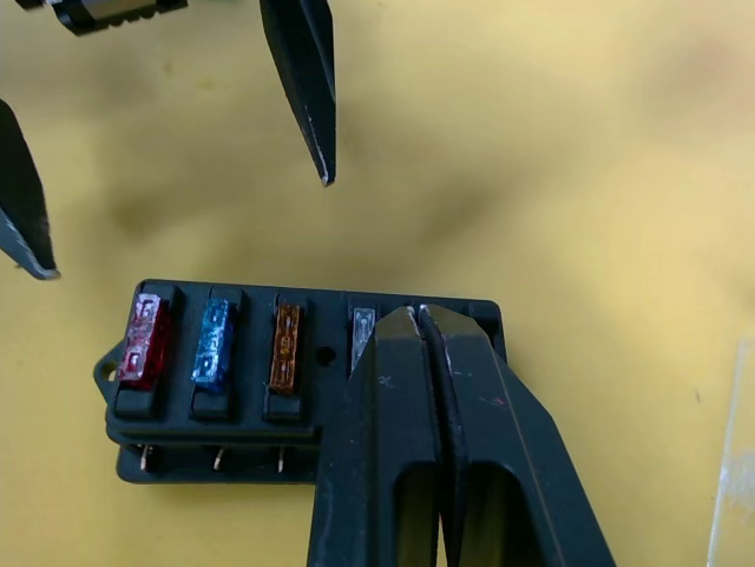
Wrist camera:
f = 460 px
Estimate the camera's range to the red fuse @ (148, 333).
11.0 cm
